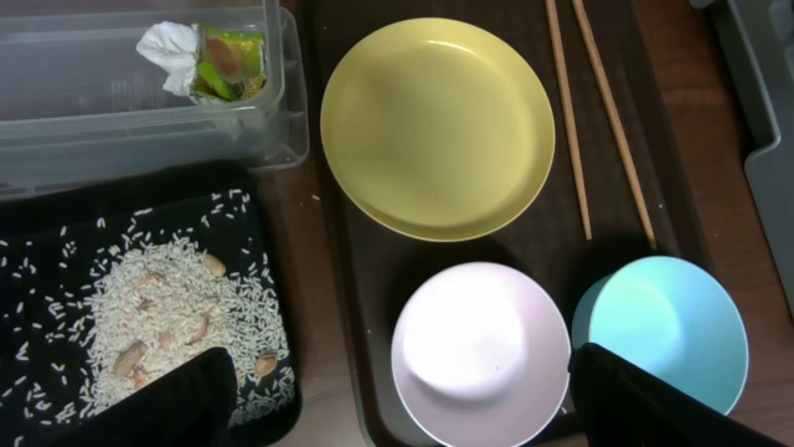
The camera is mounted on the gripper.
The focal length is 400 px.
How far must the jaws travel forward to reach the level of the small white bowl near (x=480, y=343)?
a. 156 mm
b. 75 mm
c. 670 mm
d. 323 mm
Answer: a. 156 mm
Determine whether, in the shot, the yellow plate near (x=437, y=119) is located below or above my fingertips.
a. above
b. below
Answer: a. above
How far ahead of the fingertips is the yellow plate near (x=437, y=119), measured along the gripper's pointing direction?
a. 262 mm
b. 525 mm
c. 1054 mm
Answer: a. 262 mm
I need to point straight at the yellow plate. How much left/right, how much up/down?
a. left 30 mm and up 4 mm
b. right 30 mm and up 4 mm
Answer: b. right 30 mm and up 4 mm
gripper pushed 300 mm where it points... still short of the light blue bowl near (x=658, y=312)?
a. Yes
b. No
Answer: b. No
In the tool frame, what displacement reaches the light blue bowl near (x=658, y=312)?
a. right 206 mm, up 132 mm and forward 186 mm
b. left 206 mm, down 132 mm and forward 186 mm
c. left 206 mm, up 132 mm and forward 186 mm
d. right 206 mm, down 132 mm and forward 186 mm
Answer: d. right 206 mm, down 132 mm and forward 186 mm
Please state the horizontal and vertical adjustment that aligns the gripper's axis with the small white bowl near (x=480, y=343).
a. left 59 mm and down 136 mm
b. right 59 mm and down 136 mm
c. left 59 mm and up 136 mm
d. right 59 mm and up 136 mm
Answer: b. right 59 mm and down 136 mm
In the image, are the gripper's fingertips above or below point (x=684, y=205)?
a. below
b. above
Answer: a. below
